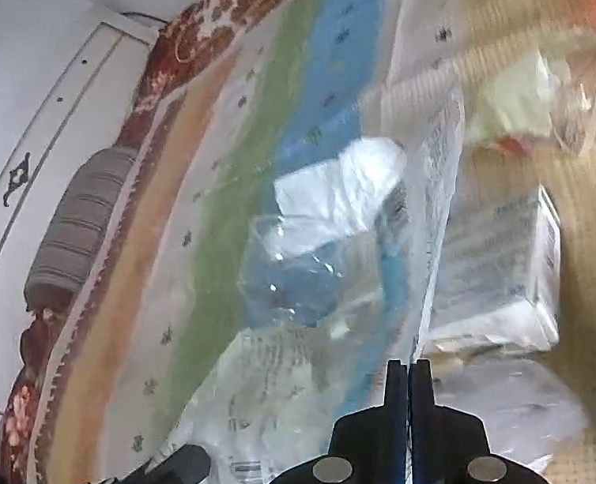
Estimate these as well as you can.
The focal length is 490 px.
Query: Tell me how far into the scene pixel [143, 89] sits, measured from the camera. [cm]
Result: 125.0 centimetres
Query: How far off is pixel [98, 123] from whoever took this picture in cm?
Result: 124.4 centimetres
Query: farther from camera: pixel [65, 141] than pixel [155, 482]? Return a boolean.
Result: true
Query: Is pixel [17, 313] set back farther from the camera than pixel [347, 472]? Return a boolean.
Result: true
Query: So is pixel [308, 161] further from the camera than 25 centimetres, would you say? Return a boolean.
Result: true
